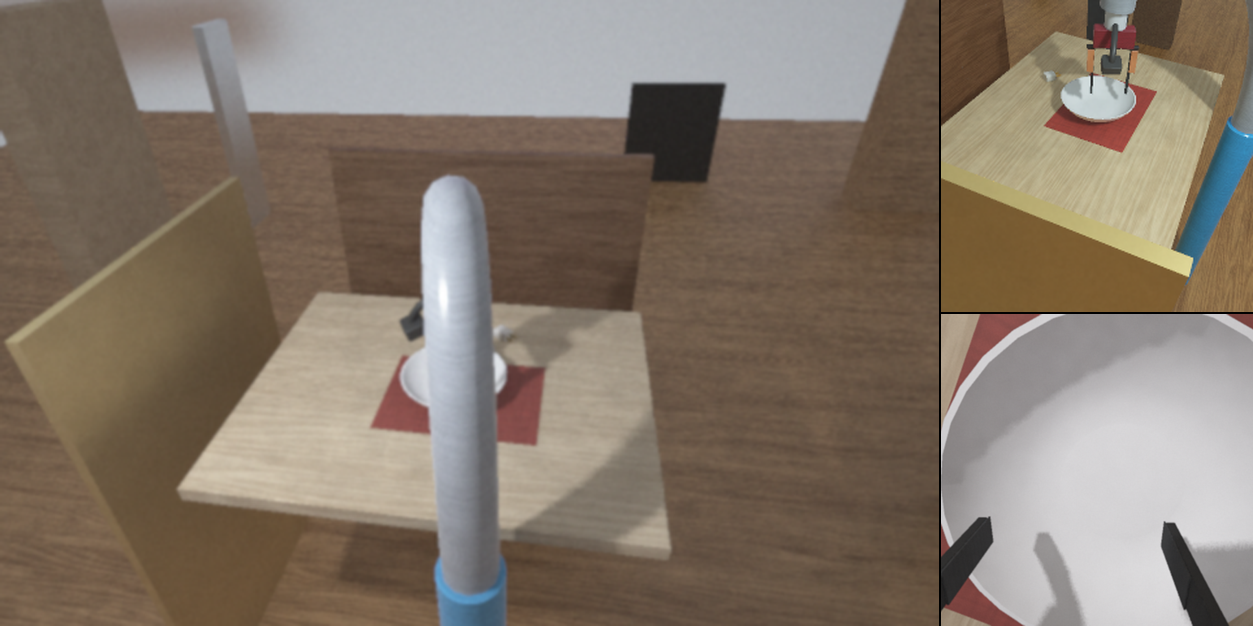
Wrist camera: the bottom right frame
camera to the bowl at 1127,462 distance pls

It's 15cm away.

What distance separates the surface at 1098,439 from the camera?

I'd say 15cm.

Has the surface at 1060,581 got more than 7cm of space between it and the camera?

Yes

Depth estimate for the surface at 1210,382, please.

12cm or so.

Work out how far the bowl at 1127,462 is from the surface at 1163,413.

They're about 4cm apart.

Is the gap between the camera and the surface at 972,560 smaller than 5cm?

No

